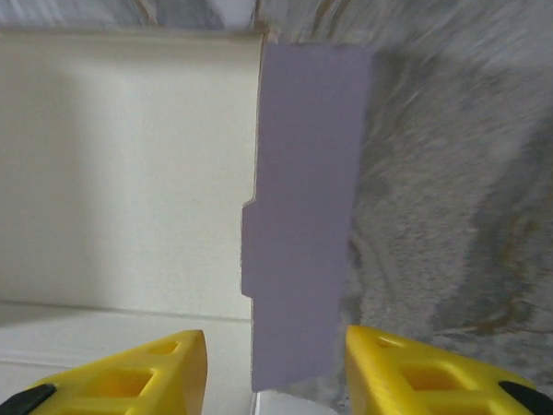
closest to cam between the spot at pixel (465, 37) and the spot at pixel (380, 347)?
spot at pixel (380, 347)

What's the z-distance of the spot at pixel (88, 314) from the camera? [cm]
19.9

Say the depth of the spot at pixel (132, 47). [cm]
14.8

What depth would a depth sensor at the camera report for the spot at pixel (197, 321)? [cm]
19.9

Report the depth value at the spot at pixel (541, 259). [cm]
17.5

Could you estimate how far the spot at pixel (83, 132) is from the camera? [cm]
16.3

